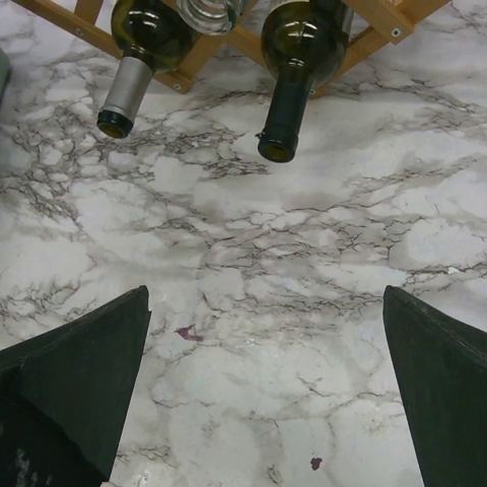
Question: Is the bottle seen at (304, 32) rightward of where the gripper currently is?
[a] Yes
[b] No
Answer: a

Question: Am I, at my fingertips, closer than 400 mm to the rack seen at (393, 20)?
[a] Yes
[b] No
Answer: a

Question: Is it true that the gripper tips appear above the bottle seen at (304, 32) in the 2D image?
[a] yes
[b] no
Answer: b

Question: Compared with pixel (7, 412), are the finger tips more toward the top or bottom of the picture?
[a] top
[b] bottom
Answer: a

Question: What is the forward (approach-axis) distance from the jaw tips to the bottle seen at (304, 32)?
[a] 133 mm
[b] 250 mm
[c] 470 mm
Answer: b

